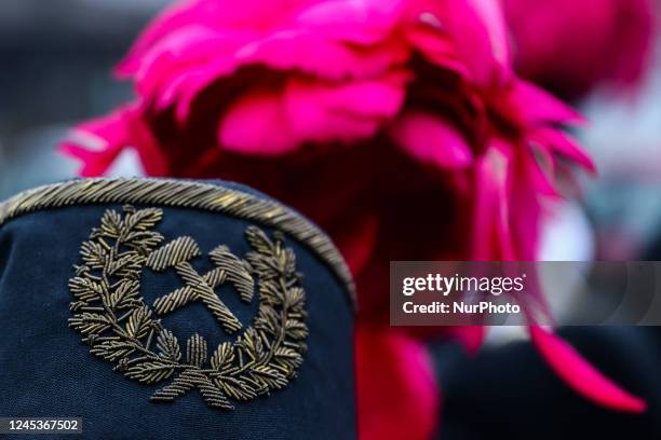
Can you tell how far the point at (x=199, y=90) is from the camera? No need to be exact. -> 38 centimetres
Where along the depth axis is the point at (x=386, y=344), counting from the camera? No need to be exact. -> 44 centimetres
Using depth, how far is the crossed hammer and pick symbol at (x=202, y=282) from the point at (x=423, y=173)? No need to be exact. -> 8 centimetres
If I'm looking through this camera, how far away is the crossed hammer and pick symbol? No need to be exact. -> 36 centimetres
Report the depth value at the point at (x=123, y=360). No need to be exact. -> 35 centimetres
Tell me how far into the scene the point at (x=423, y=173) sits, measured from the camera. No need to be exact. -> 40 centimetres
